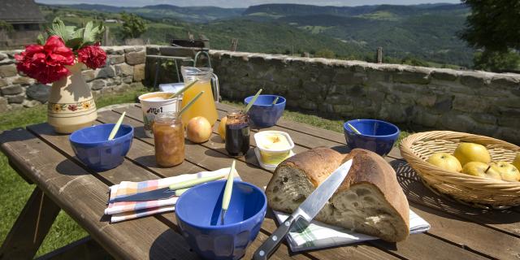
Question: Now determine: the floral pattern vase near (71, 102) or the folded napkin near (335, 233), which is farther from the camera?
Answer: The floral pattern vase

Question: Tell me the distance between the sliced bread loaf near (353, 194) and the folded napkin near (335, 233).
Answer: About 7.1 centimeters

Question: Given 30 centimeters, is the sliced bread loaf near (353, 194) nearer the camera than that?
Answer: No

